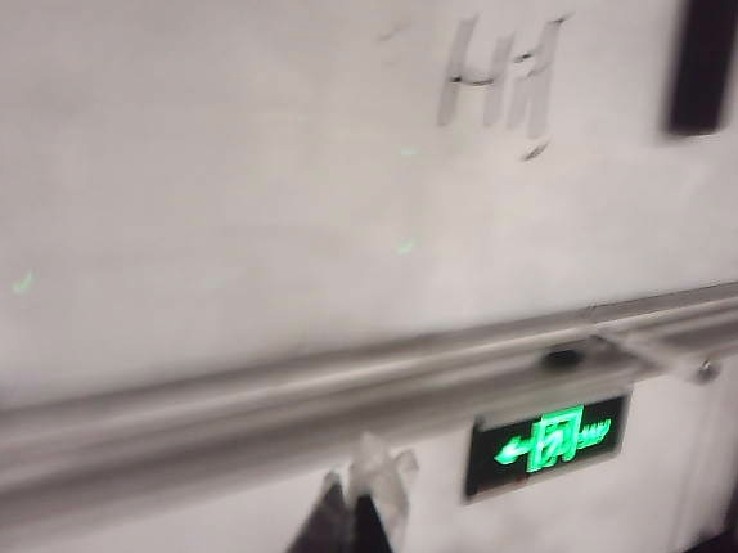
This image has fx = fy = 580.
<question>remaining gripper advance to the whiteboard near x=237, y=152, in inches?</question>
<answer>Roughly 11.1 inches ahead of the tips.</answer>
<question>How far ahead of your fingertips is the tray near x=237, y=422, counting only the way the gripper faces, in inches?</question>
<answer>9.6 inches along the approach axis.</answer>
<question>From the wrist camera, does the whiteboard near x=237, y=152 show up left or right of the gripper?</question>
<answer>Hmm, left.</answer>
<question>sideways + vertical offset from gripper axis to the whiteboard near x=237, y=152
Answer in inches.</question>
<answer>The sideways and vertical offset from the gripper's axis to the whiteboard near x=237, y=152 is 3.7 inches to the left and 1.2 inches down.</answer>
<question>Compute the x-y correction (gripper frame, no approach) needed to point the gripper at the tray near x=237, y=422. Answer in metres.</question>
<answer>Aligning the claw with the tray near x=237, y=422 in gripper coordinates takes 0.109 metres to the left and 0.216 metres down.</answer>
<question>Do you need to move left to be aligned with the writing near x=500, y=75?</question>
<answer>no</answer>
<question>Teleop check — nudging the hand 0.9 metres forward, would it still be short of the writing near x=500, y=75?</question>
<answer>no</answer>
